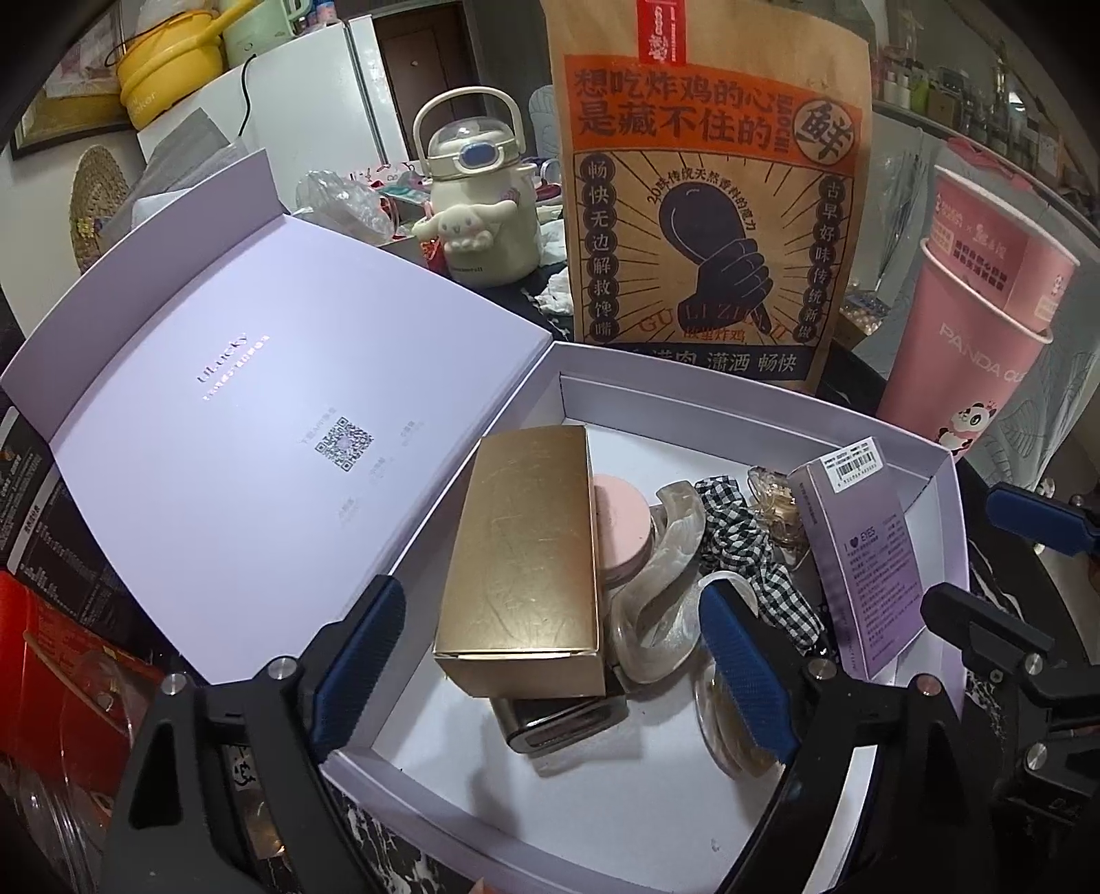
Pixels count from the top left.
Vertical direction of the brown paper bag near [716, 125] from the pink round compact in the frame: up
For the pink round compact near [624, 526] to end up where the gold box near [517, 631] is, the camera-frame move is 4cm to the left, 2cm down and 8cm back.
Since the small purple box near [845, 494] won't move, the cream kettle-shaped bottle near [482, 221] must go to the right in the image to meet it.
